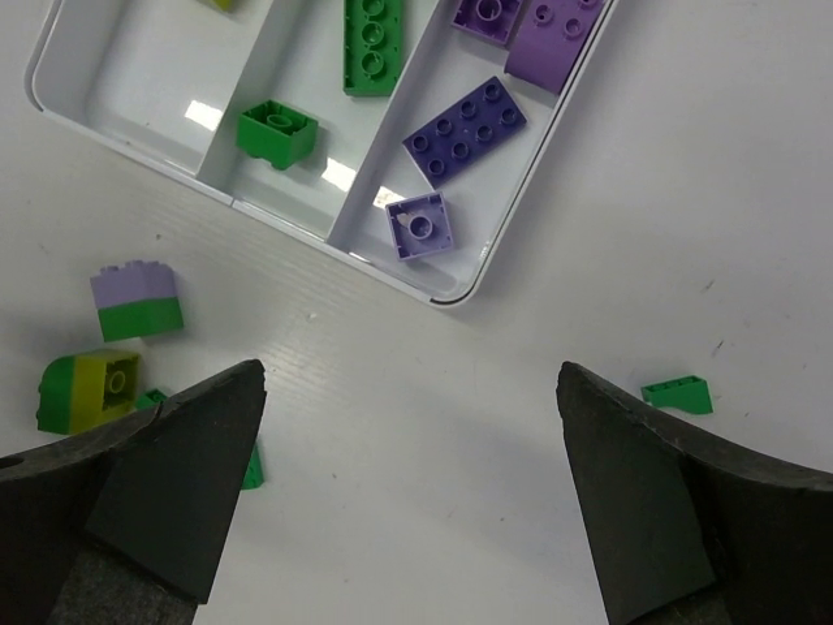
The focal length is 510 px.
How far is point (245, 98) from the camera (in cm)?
28.3
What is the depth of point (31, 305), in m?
0.326
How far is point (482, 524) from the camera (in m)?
0.313
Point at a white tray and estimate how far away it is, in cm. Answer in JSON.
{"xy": [151, 77], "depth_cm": 30.6}
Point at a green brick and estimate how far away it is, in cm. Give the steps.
Position in the image: (374, 55)
Opposite edges: (344, 48), (401, 48)
Size in the image = 401 − 344 = 57 px
Actual size ≈ 3.3 cm
Depth = focal length × actual size ÷ size in the image = 510 × 3.3 ÷ 57 = 29.5 cm
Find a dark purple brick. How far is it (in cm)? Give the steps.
Position in the image: (464, 133)
Opposite edges: (418, 166), (512, 99)
Size in the image = √((512 − 418)² + (166 − 99)²) = 115 px
Actual size ≈ 6.4 cm
Depth = focal length × actual size ÷ size in the image = 510 × 6.4 ÷ 115 = 28.4 cm
